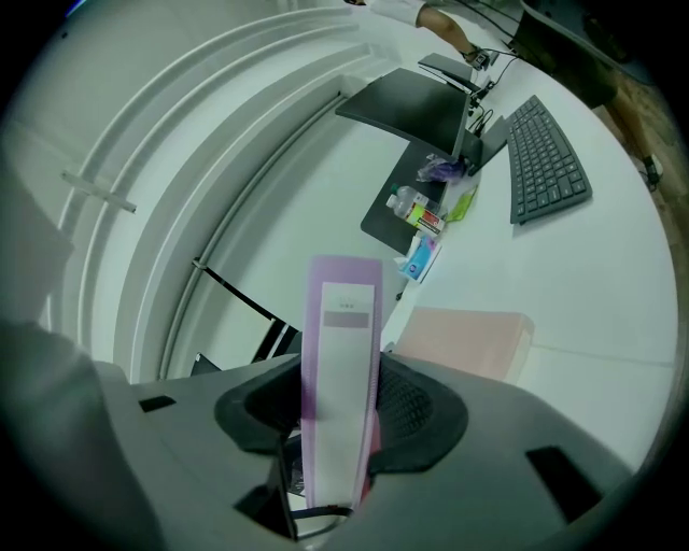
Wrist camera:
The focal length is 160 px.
From where this photo was taken, how far away is the spot at pixel (398, 320), in cm? roughly 46.7 cm
How far apart are the spot at pixel (329, 161) and the spot at pixel (398, 320) in real space, point to point, in cm? roughly 97.9 cm
Tell me the distance from the viewpoint to the spot at pixel (420, 226). Measure in cm. roughly 46.3 cm
Assess if the spot at pixel (421, 167) is at a larger distance from the camera than the spot at pixel (279, 133). Answer yes or no. no
Report the depth value at the spot at pixel (313, 164). Measure in cm. roughly 90.2 cm
Tell me the distance from the viewpoint to the spot at pixel (347, 266). Measure in cm. roughly 9.2 cm
Give the depth of the spot at pixel (329, 161) relative to the camera. Measure in cm. roughly 90.5 cm
Could you tell me how far apart the spot at pixel (421, 167) and the spot at pixel (279, 133) really are, in cm? roughly 91.5 cm
